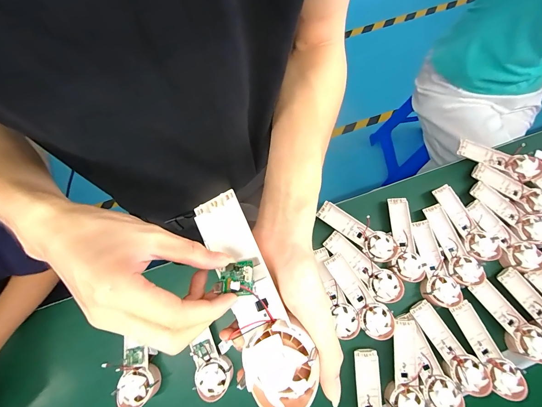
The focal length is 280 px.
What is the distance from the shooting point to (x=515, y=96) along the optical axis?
79.1cm

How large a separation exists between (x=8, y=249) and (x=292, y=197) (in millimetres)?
486

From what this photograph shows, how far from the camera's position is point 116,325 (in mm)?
181

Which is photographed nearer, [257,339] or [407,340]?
[257,339]

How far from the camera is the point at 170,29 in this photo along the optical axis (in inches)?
7.34

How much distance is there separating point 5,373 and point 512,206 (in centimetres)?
116.3

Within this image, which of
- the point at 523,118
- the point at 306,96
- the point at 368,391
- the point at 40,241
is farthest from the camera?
the point at 523,118

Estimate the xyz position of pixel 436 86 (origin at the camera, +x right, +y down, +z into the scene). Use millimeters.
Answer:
(516, -363, 849)

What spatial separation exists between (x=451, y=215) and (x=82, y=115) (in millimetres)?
655

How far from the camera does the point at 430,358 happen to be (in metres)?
0.51

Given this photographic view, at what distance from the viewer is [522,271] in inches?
21.24

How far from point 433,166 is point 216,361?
0.95m

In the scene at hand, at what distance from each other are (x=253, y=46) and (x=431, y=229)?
1.755 feet

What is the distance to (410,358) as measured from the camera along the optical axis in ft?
1.67

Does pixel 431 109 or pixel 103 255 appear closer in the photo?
pixel 103 255

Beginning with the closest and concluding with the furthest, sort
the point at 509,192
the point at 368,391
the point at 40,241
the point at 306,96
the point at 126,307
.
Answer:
1. the point at 126,307
2. the point at 40,241
3. the point at 306,96
4. the point at 368,391
5. the point at 509,192

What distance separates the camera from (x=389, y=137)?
135.3cm

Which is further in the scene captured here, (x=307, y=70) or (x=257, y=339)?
(x=307, y=70)

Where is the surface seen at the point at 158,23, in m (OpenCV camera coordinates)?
(-0.069, -0.112, 0.181)

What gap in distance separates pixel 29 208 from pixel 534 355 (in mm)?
776

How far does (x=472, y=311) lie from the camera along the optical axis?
1.707 feet

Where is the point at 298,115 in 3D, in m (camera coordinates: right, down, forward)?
(0.030, -0.091, 0.289)

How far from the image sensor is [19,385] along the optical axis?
61.0 cm
